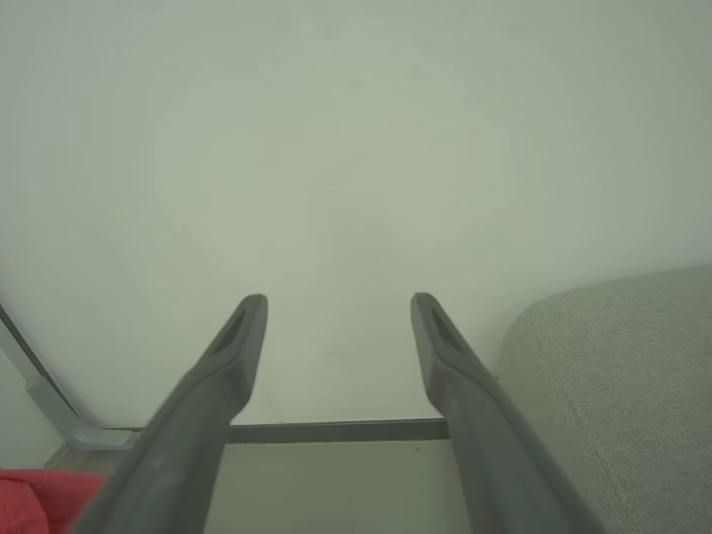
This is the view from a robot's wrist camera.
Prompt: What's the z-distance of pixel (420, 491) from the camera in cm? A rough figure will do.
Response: 59 cm

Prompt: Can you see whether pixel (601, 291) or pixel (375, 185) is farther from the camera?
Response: pixel (375, 185)

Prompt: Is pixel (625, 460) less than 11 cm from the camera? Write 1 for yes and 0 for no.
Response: 0

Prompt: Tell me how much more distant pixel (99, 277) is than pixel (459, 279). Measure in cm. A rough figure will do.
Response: 11 cm

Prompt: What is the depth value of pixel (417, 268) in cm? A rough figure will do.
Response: 53 cm

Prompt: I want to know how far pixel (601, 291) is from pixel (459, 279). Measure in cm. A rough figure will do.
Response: 17 cm

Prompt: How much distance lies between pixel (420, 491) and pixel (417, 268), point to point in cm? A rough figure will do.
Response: 38 cm

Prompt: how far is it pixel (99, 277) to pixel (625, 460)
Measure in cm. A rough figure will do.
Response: 76 cm

